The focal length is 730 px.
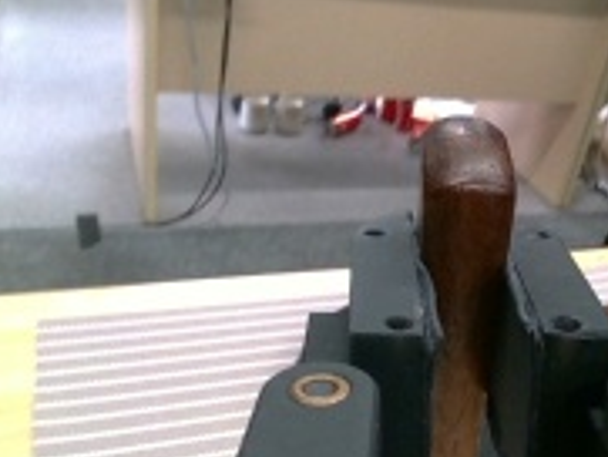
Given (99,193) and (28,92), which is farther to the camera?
(28,92)

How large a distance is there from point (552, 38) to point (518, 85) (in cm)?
14.7

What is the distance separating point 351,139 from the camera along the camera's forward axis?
93.41 inches

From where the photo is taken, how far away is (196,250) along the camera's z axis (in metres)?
1.737

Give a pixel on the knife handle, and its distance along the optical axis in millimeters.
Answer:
(465, 273), 92 millimeters

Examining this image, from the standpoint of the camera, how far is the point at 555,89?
193.2 cm

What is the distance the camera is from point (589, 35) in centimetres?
185.4

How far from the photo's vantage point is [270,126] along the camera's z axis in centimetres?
238.7

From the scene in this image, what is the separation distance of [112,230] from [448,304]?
5.722 feet

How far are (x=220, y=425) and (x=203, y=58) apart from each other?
1.354m

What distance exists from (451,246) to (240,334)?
1.271 ft

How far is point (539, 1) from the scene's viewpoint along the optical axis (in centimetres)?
176.8

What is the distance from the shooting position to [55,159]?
2048 mm

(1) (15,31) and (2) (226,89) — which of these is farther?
(1) (15,31)

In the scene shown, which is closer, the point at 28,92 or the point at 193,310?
the point at 193,310

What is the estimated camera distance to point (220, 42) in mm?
1643

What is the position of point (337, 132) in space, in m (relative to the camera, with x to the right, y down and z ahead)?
(0.116, -0.314, 2.402)

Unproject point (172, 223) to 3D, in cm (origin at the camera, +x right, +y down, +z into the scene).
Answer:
(-31.2, -1.2, 182.3)
